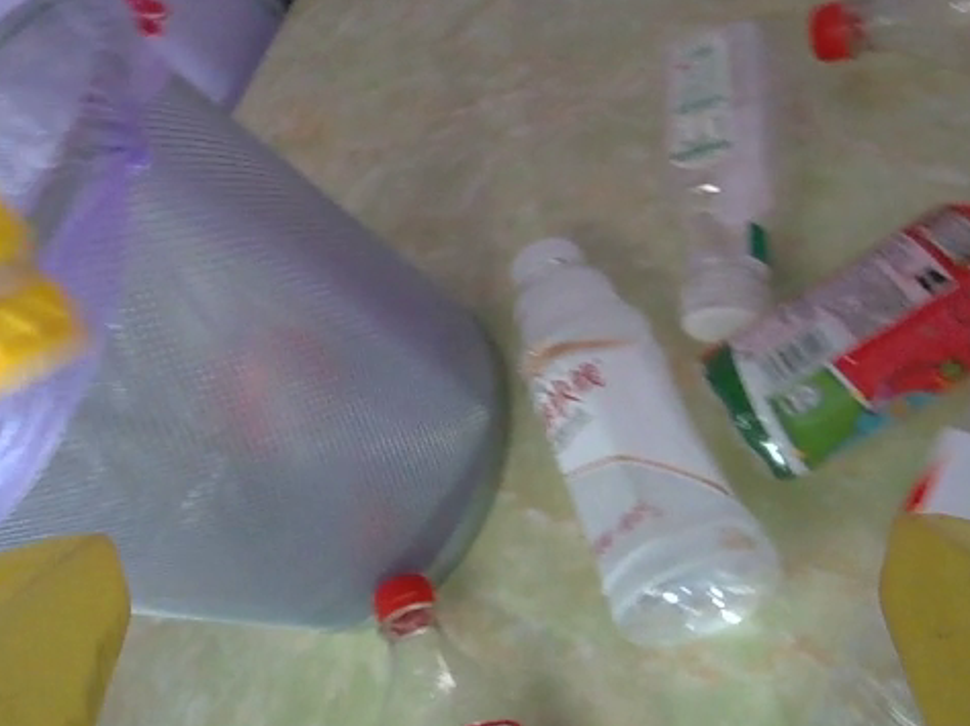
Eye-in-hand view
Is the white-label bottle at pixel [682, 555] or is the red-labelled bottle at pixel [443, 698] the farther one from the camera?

The red-labelled bottle is further away.

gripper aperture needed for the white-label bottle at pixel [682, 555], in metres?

roughly 0.059 metres

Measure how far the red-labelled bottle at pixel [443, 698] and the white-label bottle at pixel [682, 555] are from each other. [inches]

approx 6.6 inches

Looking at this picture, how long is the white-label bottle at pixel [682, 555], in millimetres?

It comes to about 198 millimetres.

